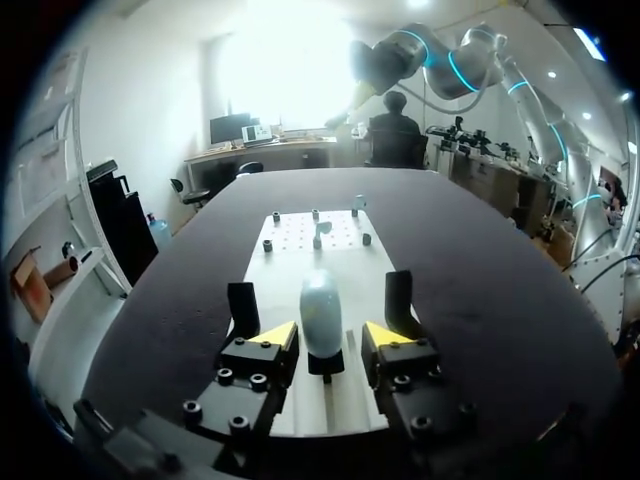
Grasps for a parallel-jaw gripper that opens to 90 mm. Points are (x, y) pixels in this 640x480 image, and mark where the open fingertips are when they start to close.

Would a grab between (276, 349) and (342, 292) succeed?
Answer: Yes

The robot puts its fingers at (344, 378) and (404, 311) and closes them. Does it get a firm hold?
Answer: No

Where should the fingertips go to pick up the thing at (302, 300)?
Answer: [[285, 334], [359, 329]]

